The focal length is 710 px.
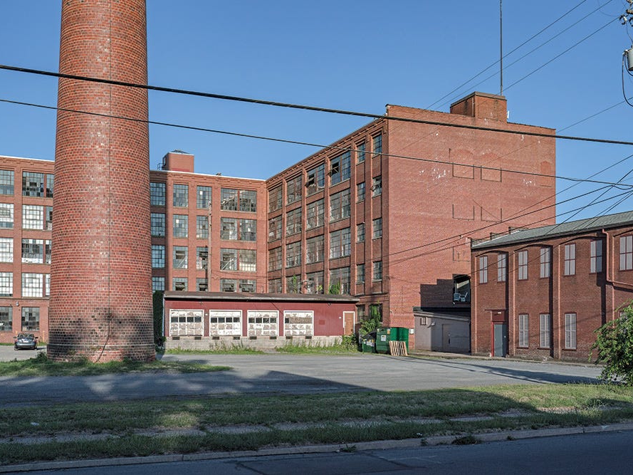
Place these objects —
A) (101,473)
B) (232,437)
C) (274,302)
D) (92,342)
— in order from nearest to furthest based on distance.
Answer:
(101,473), (232,437), (92,342), (274,302)

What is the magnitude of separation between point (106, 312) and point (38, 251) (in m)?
48.2

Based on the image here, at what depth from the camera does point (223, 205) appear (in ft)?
257

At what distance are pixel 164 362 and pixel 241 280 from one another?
49166mm

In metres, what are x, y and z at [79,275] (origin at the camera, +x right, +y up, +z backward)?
(-9.07, -1.44, -27.29)

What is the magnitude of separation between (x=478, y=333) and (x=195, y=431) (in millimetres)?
37531

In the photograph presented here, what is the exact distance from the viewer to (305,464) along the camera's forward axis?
396 inches

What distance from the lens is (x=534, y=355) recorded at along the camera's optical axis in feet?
136

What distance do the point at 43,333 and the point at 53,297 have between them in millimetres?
45011

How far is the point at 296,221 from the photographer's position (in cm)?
7198

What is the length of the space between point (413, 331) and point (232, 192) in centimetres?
3327

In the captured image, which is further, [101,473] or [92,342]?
[92,342]

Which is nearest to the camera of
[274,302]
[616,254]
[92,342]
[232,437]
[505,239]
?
[232,437]

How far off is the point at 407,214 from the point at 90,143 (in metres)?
30.8

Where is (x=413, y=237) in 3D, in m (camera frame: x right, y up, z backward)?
(7.38, 0.00, -53.88)

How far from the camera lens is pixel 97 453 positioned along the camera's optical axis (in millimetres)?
10103

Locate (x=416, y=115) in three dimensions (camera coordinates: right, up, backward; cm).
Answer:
(782, 948, -5509)

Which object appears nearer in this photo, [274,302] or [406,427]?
[406,427]

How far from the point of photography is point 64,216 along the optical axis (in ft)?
91.2

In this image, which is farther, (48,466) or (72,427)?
(72,427)

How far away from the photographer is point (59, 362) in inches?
1089

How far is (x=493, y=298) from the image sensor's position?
45.9 meters

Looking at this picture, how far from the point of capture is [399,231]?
53.5 m
